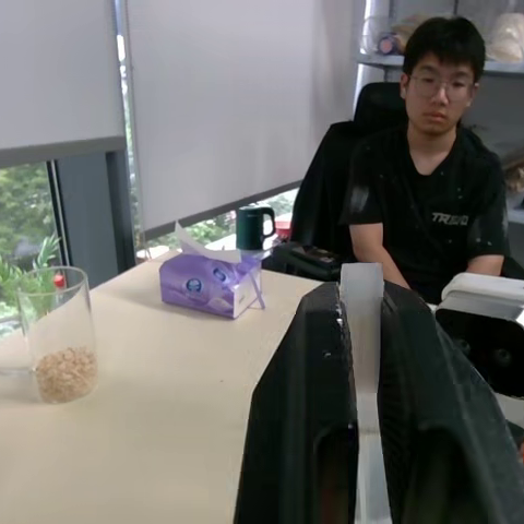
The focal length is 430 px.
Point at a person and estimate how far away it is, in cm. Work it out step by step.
Location: (435, 207)
Edge pixels: (350, 167), (495, 155)
Span in pixels = √((495 − 350)² + (167 − 155)²) = 145 px
True span ≈ 36.4 cm
Distance = focal length × true span / span in pixels = 430 × 36.4 / 145 = 107.9 cm
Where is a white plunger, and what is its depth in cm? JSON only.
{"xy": [360, 326], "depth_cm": 9.2}
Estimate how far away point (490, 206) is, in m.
1.064
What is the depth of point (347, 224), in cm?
111.0
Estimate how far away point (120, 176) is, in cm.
99.5
